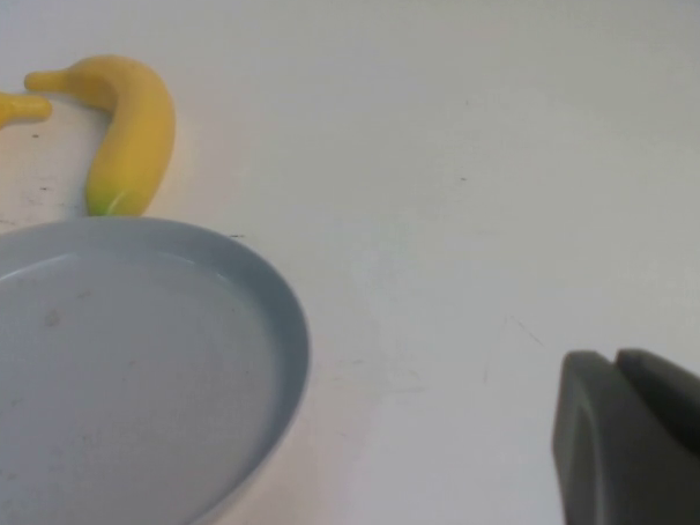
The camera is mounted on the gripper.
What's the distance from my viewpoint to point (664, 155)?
0.500 m
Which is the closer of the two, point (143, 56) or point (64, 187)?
point (64, 187)
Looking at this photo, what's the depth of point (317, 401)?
0.314 m
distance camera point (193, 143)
0.470 m
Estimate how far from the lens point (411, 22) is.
0.653 m
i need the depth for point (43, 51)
0.552 m
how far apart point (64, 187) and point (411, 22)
0.371 m
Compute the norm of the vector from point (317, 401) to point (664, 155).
0.331 m
